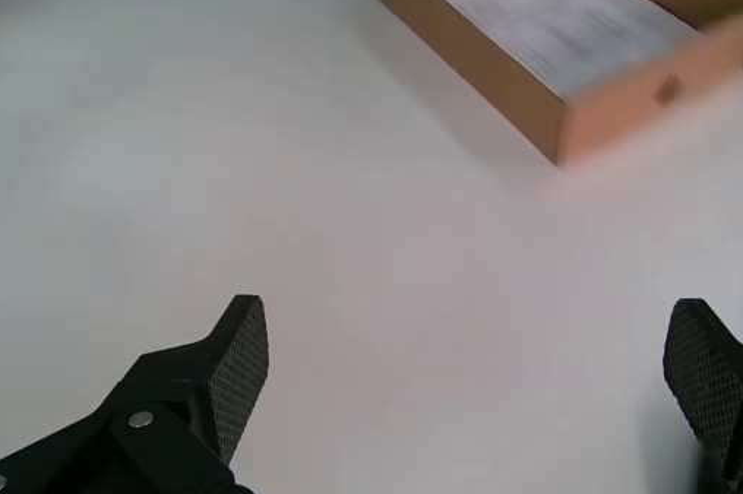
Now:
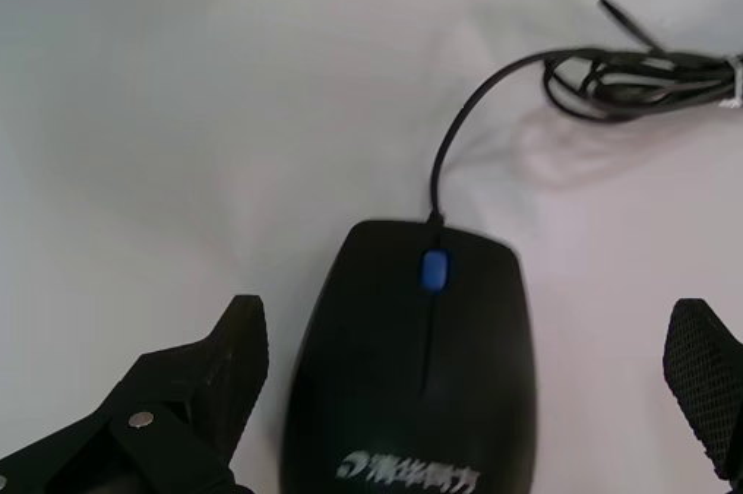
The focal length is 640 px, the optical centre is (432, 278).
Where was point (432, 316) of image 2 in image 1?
out of view
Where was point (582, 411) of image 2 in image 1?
out of view
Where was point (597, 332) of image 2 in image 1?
out of view
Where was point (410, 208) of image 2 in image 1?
out of view
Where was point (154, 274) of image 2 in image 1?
[592, 414]
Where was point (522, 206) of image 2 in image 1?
out of view
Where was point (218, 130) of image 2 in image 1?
[624, 325]
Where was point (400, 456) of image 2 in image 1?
out of view
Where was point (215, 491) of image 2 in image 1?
on the gripper
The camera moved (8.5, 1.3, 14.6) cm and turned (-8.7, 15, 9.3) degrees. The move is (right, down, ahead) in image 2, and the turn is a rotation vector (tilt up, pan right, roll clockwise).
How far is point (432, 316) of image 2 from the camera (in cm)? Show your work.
In image 1: out of view, so can't triangulate
Depth by eye ≈ 17.3 cm
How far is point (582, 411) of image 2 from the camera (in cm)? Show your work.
In image 1: out of view, so can't triangulate
Depth by eye ≈ 19.7 cm
